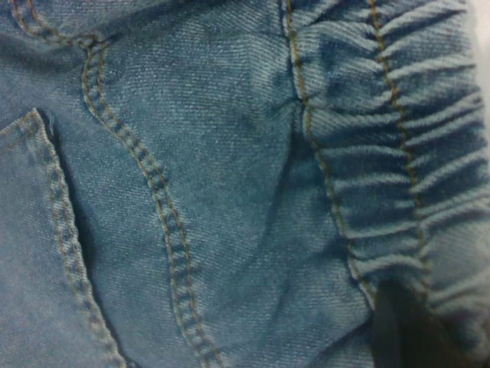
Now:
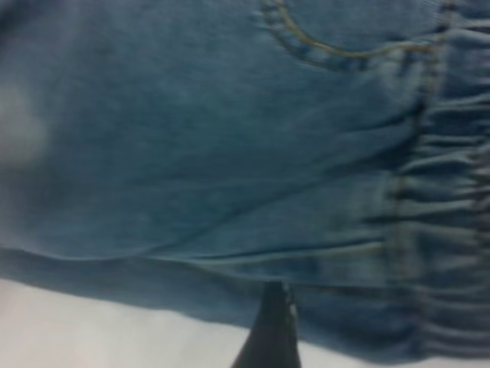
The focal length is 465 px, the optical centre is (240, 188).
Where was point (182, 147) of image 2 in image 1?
out of view
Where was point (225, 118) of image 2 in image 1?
out of view
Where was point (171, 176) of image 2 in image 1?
out of view
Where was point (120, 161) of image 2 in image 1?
out of view
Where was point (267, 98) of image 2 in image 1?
out of view
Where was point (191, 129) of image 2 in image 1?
out of view
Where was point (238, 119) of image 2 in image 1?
out of view
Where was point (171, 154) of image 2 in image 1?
out of view
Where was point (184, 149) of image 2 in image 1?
out of view
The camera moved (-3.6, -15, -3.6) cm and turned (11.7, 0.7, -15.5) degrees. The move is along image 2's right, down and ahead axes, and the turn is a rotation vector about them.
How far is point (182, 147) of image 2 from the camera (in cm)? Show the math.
Match in image 1: out of view, so can't triangulate
Estimated depth ~ 23.1 cm
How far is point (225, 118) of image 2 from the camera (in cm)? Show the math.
Match in image 1: out of view, so can't triangulate
Estimated depth ~ 22.5 cm
